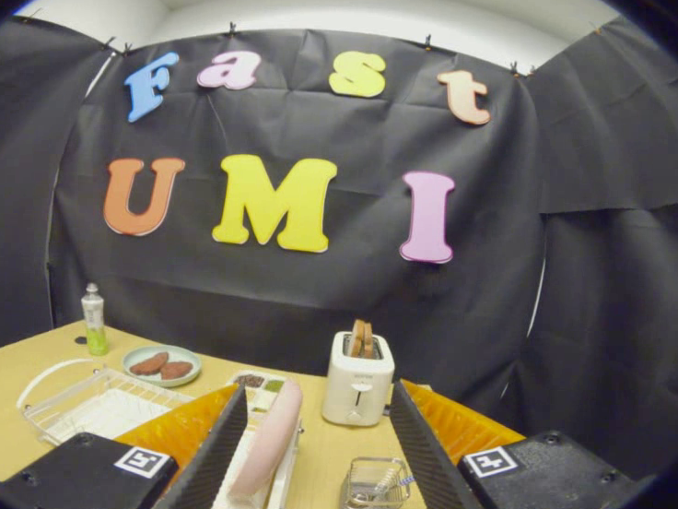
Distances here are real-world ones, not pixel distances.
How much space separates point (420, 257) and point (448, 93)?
0.702 metres

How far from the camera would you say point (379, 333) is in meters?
0.860

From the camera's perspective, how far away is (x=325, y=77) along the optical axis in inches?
33.54

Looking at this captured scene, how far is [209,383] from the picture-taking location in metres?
0.578

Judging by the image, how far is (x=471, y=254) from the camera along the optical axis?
87.2 cm

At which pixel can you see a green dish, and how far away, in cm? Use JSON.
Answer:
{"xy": [163, 363], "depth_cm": 59.4}

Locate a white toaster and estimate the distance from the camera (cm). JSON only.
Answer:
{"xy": [356, 377], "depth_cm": 50.2}

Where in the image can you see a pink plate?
(269, 440)

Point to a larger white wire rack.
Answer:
(94,403)

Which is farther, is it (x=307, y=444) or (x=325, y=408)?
(x=325, y=408)

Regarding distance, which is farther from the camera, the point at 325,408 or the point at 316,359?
the point at 316,359

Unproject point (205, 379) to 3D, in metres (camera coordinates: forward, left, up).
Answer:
(0.592, 0.313, -0.336)

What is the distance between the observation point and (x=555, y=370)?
617 mm

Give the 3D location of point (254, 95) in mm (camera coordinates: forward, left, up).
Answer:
(832, 271, 620)

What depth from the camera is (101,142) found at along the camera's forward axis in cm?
76.2

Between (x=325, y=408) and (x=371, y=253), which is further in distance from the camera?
(x=371, y=253)

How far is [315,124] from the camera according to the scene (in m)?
0.855

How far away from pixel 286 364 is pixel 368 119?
0.927 m

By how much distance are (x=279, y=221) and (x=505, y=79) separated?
1144mm

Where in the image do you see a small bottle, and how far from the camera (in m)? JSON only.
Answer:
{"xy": [94, 320], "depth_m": 0.534}

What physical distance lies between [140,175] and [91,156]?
29.1 cm

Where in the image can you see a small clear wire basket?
[372, 491]

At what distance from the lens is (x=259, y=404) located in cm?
52.4
